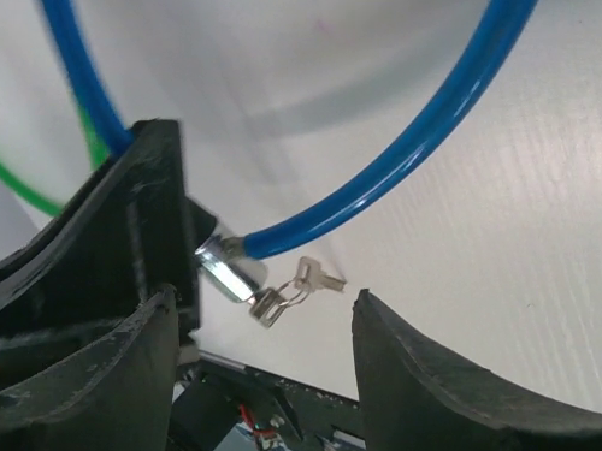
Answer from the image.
- Which object, the surface at x=595, y=362 or the surface at x=84, y=395, has more distance to the camera?
= surface at x=595, y=362
- Give me the depth of the surface at x=87, y=269. In inches, please. No need to be exact. Digits only.
= 8
- What depth does the camera see the surface at x=28, y=73 at? In inches, please. No need to be exact. Digits only.
= 15
- How far back from the lens is the surface at x=552, y=77? In inches, please. No need to be exact. Digits only.
= 7
